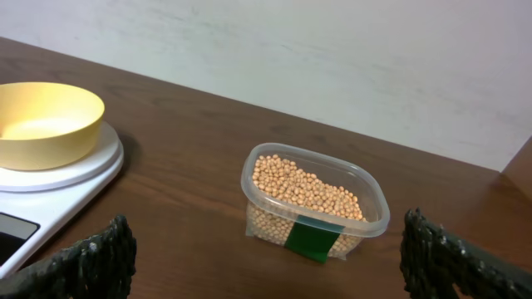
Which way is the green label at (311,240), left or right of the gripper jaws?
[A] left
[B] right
[B] right
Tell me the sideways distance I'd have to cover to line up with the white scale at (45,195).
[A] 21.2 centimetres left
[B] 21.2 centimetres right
[A] 21.2 centimetres left
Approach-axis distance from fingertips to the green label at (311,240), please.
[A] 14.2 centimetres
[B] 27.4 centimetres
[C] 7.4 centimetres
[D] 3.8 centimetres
[A] 14.2 centimetres
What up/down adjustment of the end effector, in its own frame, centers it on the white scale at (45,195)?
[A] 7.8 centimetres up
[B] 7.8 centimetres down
[B] 7.8 centimetres down
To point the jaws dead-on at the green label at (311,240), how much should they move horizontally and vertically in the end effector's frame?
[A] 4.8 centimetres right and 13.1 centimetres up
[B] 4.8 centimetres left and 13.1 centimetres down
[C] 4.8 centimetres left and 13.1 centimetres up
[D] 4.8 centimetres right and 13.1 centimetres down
[D] 4.8 centimetres right and 13.1 centimetres down
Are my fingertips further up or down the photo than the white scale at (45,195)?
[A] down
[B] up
[A] down
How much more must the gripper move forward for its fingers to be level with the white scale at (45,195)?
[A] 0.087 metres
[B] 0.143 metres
[B] 0.143 metres
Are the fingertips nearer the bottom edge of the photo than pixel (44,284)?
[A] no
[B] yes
[A] no
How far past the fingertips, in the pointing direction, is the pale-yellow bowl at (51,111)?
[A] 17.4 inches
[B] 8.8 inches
[B] 8.8 inches
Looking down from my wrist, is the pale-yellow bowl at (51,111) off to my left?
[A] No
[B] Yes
[B] Yes
